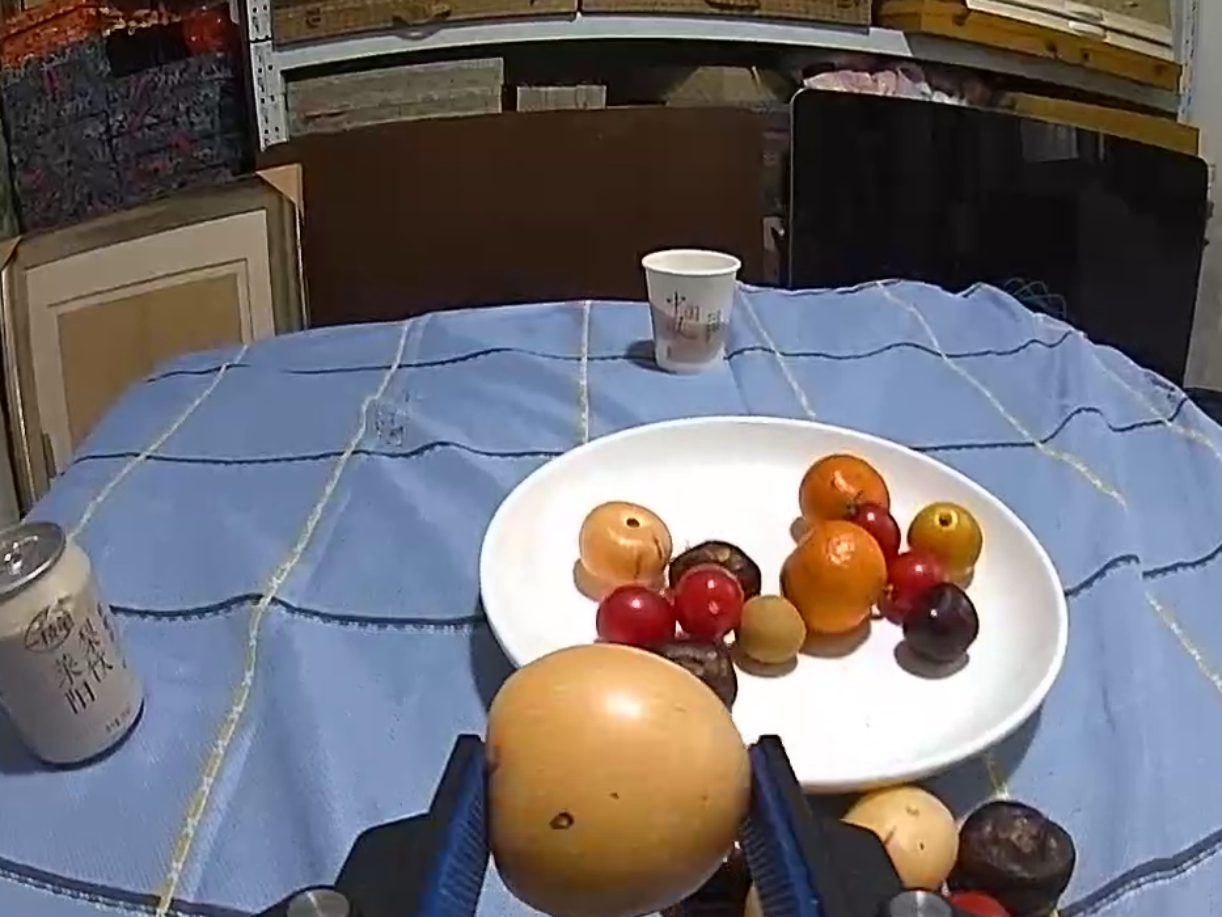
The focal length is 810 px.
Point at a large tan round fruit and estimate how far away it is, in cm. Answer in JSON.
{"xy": [616, 780], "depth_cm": 10.2}
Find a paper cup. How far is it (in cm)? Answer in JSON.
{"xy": [690, 308], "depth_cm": 56.4}
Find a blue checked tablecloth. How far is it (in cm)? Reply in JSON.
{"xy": [314, 537], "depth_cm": 41.9}
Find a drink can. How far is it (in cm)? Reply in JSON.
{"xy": [55, 645], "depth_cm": 25.6}
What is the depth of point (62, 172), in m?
1.180
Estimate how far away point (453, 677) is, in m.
0.332
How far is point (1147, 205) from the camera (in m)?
1.290
